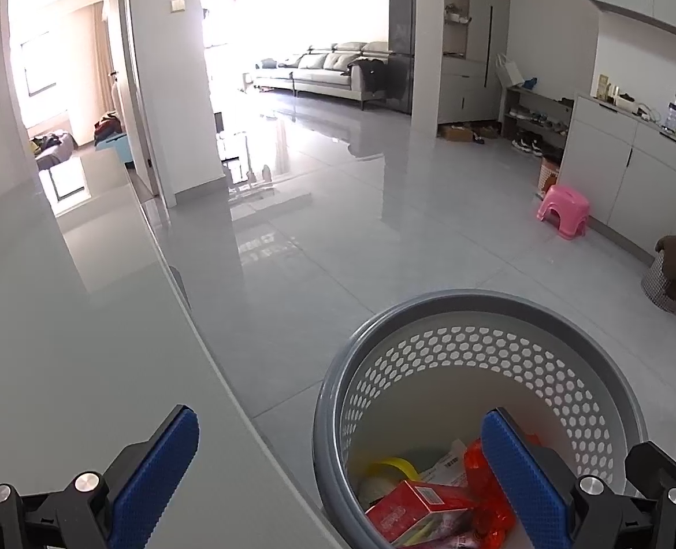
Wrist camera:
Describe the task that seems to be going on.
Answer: The gripper seems to be dropping rubbish into a bin.
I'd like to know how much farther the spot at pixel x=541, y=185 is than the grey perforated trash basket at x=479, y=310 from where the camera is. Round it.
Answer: The spot at pixel x=541, y=185 sits 2.0 m further back.
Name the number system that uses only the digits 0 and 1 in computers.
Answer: binary
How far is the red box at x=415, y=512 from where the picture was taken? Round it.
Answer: About 0.2 m.
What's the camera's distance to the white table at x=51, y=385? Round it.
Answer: Estimated at 0.2 m.
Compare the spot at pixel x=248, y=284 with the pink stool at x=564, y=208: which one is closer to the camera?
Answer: Should be the spot at pixel x=248, y=284.
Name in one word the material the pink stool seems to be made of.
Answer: plastic
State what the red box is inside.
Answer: the large grey basket
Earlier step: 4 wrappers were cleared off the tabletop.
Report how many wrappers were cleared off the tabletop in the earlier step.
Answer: 4 wrappers
